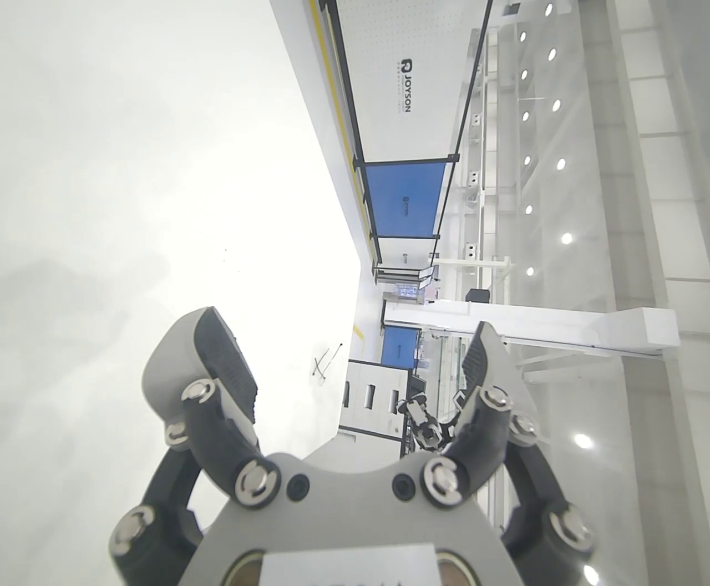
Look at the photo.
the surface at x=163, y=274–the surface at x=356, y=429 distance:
4 ft
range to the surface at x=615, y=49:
11 ft
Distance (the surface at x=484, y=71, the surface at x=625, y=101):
9 ft
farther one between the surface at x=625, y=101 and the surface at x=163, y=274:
the surface at x=625, y=101
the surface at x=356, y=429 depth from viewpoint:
4 ft
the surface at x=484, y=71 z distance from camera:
16 ft
